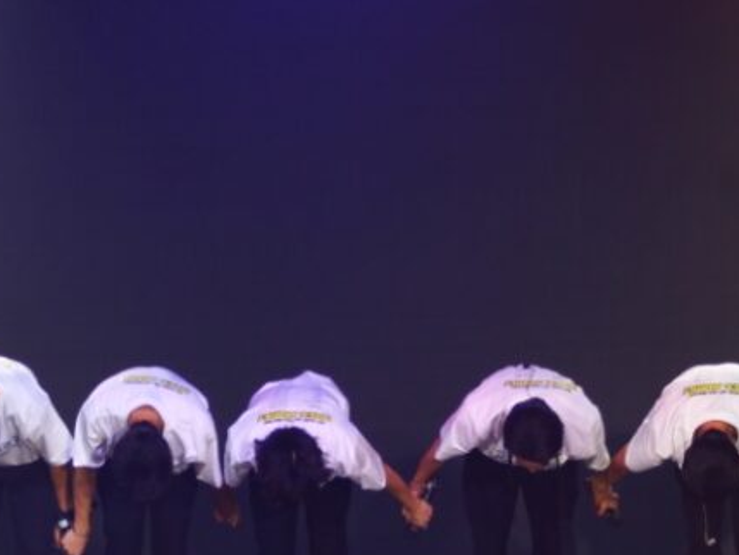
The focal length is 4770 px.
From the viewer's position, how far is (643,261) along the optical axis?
19640 millimetres

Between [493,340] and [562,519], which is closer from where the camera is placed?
[562,519]

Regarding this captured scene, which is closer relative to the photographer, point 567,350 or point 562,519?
point 562,519

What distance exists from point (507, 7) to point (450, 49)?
0.29 meters

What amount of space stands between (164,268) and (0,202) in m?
0.73

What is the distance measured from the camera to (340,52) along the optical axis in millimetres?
19756

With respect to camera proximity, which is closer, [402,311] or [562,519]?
[562,519]

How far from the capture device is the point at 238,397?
19763 mm

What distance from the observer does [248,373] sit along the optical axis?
19779 millimetres

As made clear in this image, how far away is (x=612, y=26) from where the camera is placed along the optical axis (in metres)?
19.6

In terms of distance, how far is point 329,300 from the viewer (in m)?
19.8

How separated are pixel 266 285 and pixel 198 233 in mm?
352

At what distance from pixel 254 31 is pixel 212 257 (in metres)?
0.95

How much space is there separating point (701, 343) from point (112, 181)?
253 centimetres

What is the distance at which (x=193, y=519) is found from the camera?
20.0 m

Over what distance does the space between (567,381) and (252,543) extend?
146 inches

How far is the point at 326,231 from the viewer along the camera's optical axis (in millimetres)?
19796

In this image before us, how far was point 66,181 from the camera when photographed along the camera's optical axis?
64.9ft

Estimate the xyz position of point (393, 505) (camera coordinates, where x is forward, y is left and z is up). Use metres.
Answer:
(19.92, -0.10, -0.95)

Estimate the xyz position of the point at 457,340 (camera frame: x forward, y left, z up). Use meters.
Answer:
(19.75, -0.36, -0.26)

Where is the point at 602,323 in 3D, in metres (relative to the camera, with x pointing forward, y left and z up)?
(19.67, -0.96, -0.19)
